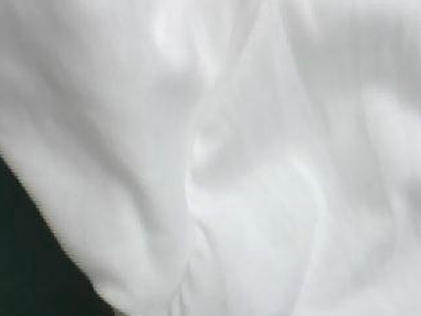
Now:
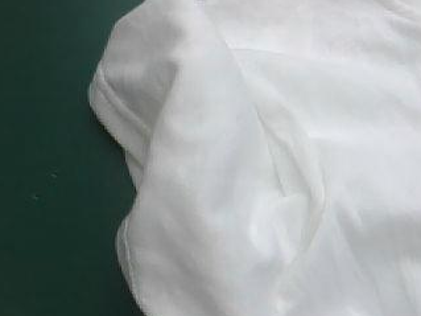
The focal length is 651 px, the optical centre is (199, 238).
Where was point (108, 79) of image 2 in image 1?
out of view
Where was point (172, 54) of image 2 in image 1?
out of view
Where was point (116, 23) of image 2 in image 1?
out of view
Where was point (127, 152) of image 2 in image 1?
out of view
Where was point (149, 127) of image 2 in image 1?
out of view
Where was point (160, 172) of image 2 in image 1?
out of view
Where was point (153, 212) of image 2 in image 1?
out of view
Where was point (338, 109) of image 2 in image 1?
out of view
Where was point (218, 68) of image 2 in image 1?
out of view
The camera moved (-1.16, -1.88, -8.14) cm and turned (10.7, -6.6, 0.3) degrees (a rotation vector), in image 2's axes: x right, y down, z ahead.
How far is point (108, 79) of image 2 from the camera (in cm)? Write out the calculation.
In image 1: out of view, so can't triangulate
Depth by eye ≈ 31.3 cm
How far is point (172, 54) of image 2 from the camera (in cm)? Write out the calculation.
In image 1: out of view, so can't triangulate
Depth by eye ≈ 28.6 cm
